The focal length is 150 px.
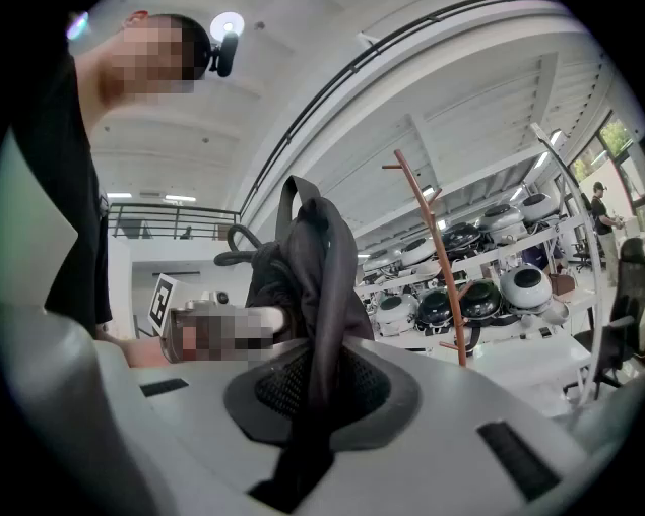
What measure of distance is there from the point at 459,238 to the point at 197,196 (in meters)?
6.764

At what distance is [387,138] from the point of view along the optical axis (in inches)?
57.26

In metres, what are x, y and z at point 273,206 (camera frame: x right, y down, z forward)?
(-0.666, -0.701, 1.996)

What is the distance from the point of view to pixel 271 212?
204.8 centimetres

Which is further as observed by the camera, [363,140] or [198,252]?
[198,252]

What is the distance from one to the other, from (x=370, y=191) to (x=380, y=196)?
0.322 m

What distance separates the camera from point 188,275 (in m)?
3.350

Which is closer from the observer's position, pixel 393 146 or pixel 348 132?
pixel 348 132

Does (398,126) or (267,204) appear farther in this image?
(267,204)

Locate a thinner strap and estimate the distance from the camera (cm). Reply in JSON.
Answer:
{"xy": [328, 294], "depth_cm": 9.8}

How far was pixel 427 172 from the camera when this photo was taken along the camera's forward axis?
82.40 inches

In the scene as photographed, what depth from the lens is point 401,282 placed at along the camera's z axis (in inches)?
37.02

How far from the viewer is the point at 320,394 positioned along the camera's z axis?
7.9 cm

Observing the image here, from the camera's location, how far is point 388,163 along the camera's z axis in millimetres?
1841

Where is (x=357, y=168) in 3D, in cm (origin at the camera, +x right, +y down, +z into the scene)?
(46.3, -121.9, 188.4)

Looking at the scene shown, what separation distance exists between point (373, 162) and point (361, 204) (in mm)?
1069

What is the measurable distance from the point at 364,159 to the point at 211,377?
2232mm

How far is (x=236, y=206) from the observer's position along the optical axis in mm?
4114
